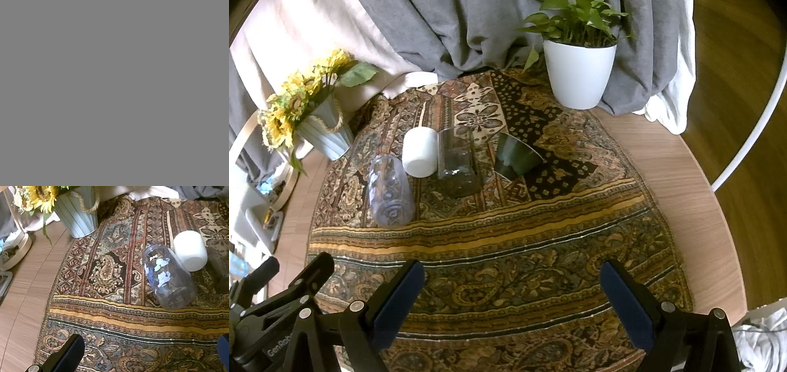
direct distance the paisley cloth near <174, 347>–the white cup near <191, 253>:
6.8 in
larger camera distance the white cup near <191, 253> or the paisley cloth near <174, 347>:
the white cup
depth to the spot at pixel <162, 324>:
10.3 in
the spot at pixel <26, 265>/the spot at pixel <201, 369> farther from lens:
the spot at pixel <26, 265>
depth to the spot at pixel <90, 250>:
17.2 in
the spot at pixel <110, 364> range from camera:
9.6 in
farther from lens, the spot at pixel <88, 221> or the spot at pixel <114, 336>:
the spot at pixel <88, 221>
